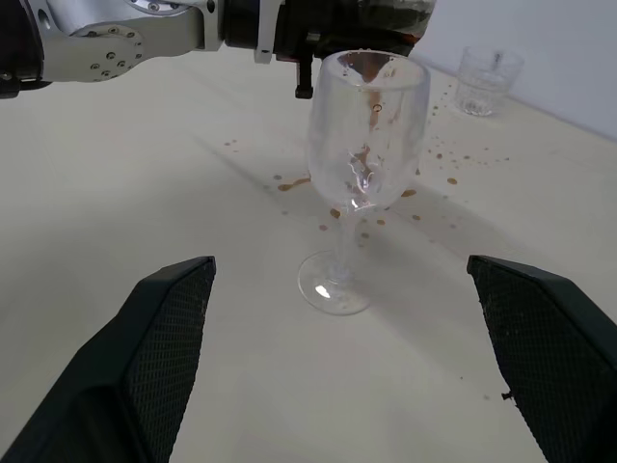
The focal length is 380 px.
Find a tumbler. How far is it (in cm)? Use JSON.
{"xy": [487, 80], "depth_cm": 54.2}
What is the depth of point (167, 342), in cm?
7.1
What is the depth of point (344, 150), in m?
0.207
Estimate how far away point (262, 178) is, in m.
0.410
